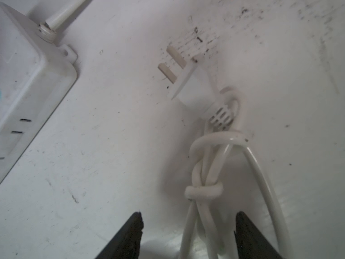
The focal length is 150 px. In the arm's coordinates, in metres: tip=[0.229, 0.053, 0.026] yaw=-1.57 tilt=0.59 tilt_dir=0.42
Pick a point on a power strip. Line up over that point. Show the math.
Power strip: at (20, 77)
Spot straight below the gripper: (192, 210)
Offset right in the picture ≈ -0.127 m
Offset up in the picture ≈ 0.092 m
Picture right, in the arm's axes = (cos(yaw), sin(yaw)) = (cos(-1.57), sin(-1.57)) = (0.001, -1.000)
Picture up, in the arm's axes = (-sin(yaw), cos(yaw)) = (1.000, 0.001)
Move = offset right × picture right + offset up × picture up = -0.127 × (0.001, -1.000) + 0.092 × (1.000, 0.001) = (0.092, 0.127) m
Goal = tip + move = (0.229, 0.053) + (0.092, 0.127) = (0.321, 0.180) m
Distance to move = √(0.092² + 0.127²) = 0.157 m
Lined up already (within 0.02 m)? 0.157 ≥ 0.02, so no
